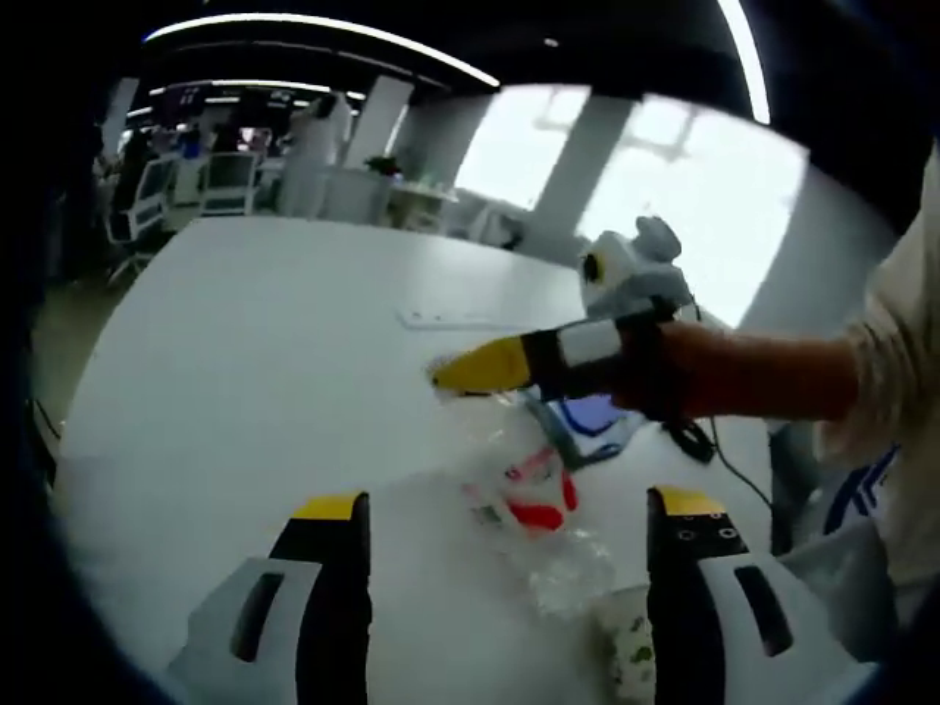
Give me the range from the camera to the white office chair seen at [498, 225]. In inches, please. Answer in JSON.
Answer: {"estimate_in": 115.0}
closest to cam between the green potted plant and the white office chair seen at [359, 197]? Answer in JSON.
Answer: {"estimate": "white office chair"}
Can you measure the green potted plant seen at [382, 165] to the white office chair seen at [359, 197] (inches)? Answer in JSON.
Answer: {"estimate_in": 91.6}
